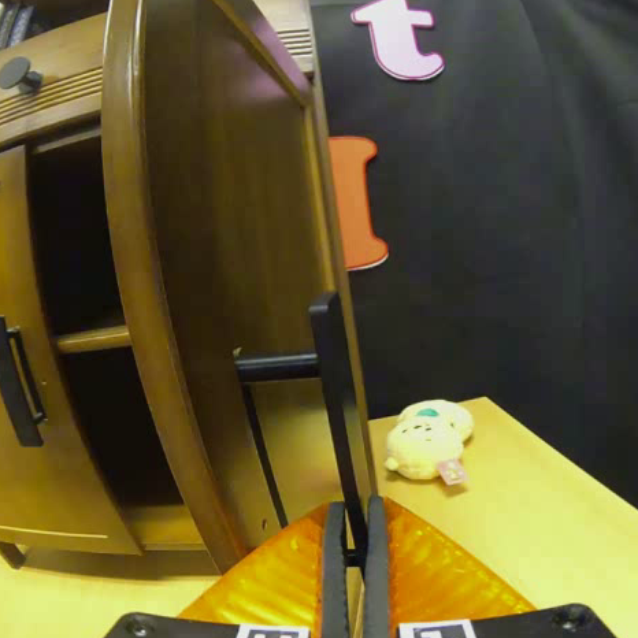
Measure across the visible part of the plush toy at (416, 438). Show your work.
Real size ≈ 14.3 cm
Opposite edges: (387, 434), (465, 445)
Size in pixels = √((465 − 387)² + (445 − 434)²) = 79 px
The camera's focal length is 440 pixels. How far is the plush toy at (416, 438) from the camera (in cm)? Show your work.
Depth = focal length × real size ÷ size in pixels = 440 × 14.3 ÷ 79 = 79.6 cm
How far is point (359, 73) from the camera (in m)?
0.887
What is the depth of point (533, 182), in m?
0.950
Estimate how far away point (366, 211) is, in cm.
96.4
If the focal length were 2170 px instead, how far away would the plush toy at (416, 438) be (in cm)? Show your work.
Depth = focal length × real size ÷ size in pixels = 2170 × 14.3 ÷ 79 = 392.8 cm
